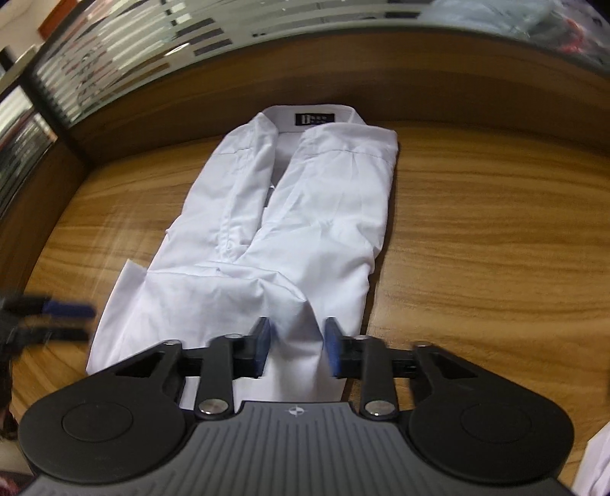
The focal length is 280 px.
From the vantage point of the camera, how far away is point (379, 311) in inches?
9.30

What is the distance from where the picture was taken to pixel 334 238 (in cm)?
25.0

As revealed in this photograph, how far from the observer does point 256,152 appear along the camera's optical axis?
1.108 feet

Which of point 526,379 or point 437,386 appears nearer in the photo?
point 437,386

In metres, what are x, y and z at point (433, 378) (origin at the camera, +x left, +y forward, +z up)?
(-0.038, 0.067, -0.033)

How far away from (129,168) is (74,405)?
62.3cm

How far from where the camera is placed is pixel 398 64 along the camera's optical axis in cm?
27.8

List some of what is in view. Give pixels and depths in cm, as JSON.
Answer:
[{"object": "shirt", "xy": [305, 214], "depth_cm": 27.8}, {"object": "wooden partition", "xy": [419, 84], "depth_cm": 29.3}]

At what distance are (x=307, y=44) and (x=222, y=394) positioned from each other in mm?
384

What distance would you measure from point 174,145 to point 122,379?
22.13 inches

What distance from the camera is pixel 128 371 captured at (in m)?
0.068

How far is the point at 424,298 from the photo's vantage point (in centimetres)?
22.9

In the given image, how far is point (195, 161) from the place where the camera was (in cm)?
45.0

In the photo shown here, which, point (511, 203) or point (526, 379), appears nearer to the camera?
point (526, 379)

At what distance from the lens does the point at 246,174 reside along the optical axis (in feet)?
1.068

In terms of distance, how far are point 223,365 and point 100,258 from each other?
0.446 meters

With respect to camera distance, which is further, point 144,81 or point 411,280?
point 144,81

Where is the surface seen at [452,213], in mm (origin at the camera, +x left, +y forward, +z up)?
(-163, 261, 47)
